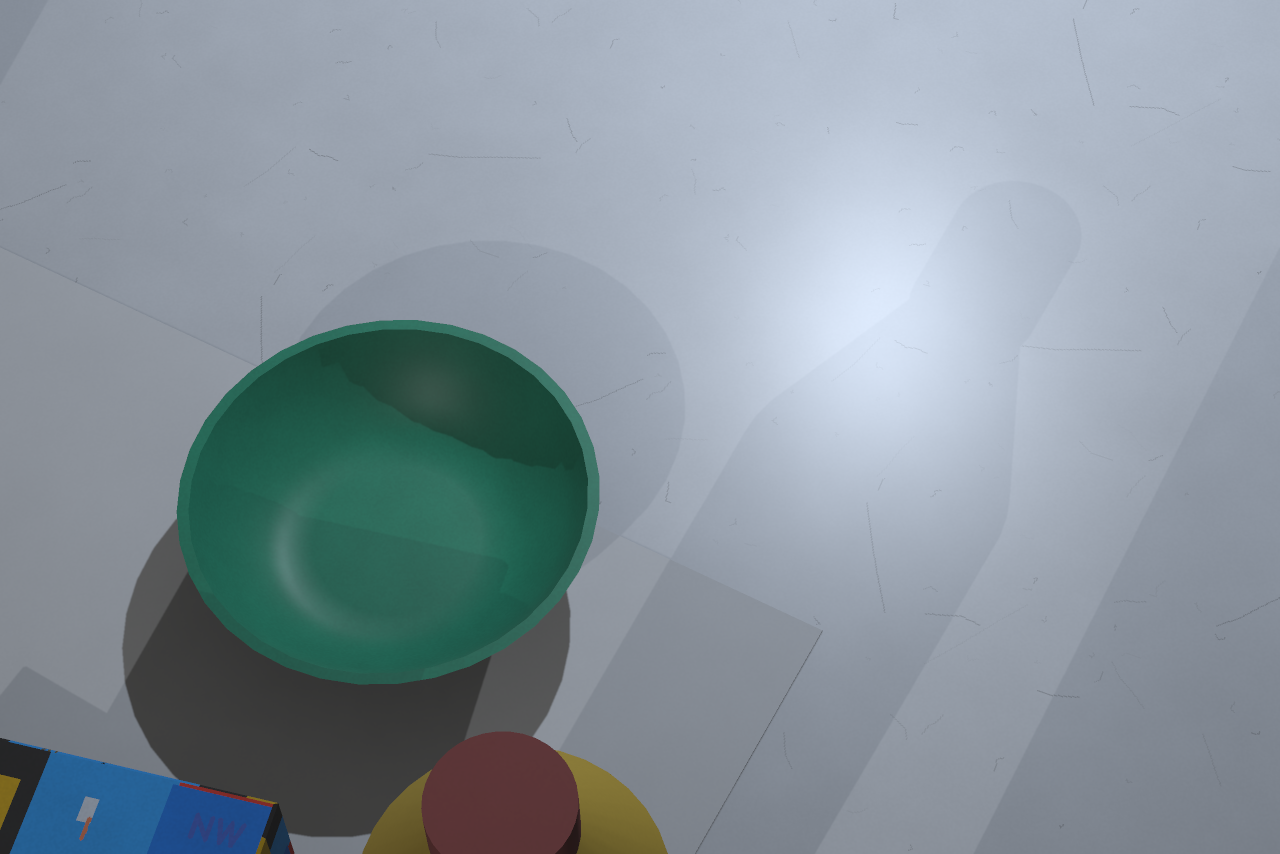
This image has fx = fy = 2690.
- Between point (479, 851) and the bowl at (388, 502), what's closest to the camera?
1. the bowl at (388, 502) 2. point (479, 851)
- 2.
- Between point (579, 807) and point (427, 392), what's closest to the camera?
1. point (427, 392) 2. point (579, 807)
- 2.
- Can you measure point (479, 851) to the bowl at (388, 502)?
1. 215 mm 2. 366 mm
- 1.
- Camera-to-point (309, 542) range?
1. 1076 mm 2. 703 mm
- 2.
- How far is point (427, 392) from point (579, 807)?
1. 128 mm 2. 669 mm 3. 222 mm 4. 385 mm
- 3.
